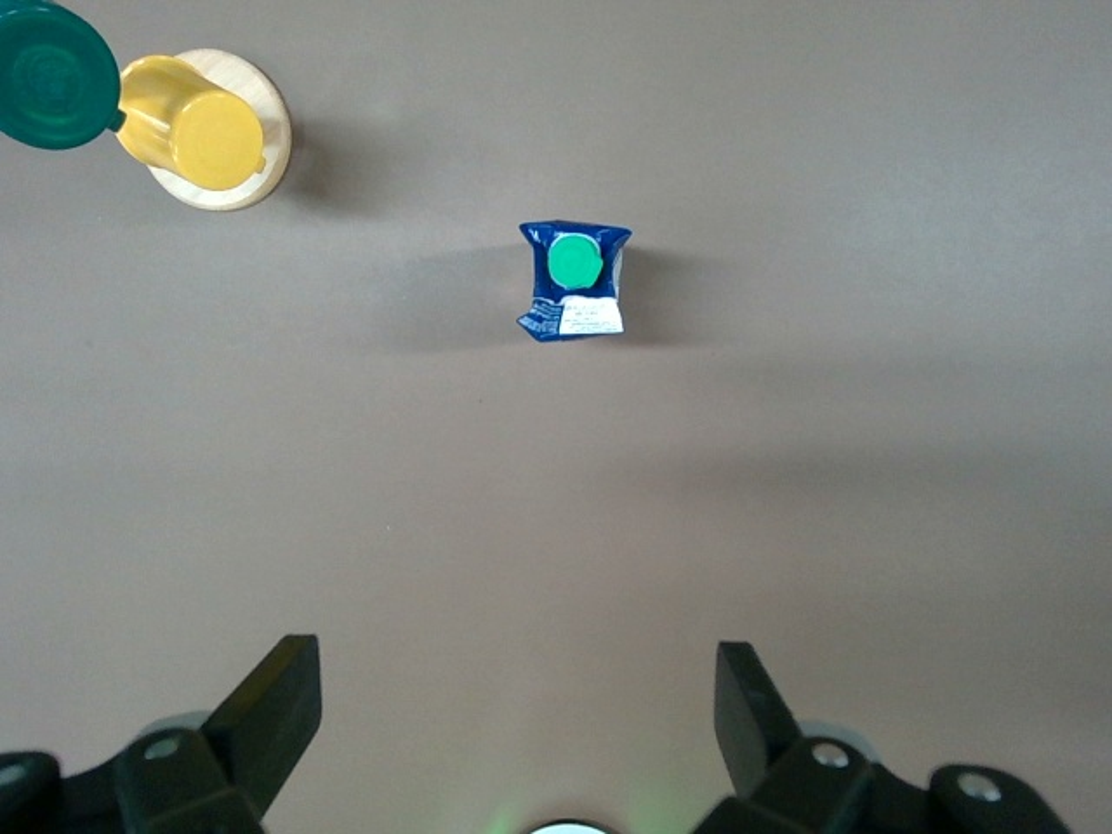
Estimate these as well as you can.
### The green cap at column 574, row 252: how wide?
33 mm

